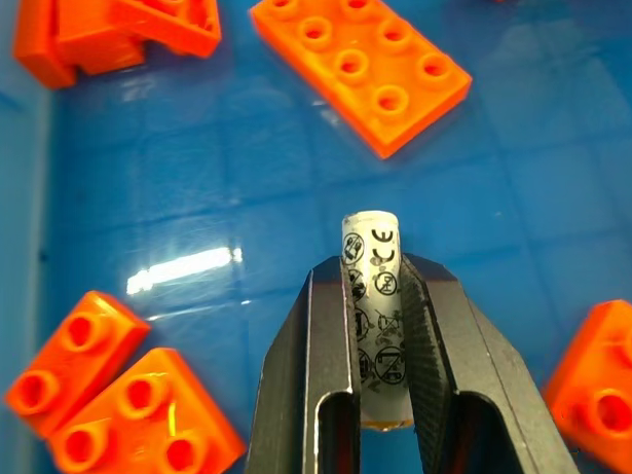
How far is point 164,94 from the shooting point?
0.127m

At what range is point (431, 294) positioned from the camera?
0.076 metres

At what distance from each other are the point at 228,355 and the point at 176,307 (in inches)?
0.75

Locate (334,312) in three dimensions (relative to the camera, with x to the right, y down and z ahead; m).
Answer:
(0.003, 0.014, 0.075)

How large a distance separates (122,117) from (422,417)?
11.8 cm

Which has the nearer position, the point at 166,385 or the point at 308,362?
the point at 308,362

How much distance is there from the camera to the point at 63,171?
0.119m

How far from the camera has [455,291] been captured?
0.077 m

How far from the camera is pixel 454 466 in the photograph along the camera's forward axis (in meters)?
0.065

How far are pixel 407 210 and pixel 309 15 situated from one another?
0.067m

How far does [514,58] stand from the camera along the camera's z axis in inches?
4.95

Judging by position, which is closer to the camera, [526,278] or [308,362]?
[308,362]

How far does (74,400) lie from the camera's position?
9.2 centimetres

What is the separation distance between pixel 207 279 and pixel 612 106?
12.7 cm

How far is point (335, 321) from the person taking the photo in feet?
0.237

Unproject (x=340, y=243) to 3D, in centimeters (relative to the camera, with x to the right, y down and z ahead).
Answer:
(0.7, 0.2, 10.9)

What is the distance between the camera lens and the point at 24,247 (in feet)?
0.357

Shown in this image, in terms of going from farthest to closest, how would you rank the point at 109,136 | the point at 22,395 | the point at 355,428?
the point at 109,136 → the point at 22,395 → the point at 355,428

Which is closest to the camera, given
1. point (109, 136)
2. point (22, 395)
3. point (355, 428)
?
point (355, 428)

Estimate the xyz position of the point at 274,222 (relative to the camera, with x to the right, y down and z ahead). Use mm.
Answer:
(-11, -4, 112)

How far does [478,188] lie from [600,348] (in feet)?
0.157

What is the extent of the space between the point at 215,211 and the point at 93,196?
0.036 metres

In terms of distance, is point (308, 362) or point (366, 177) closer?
point (308, 362)
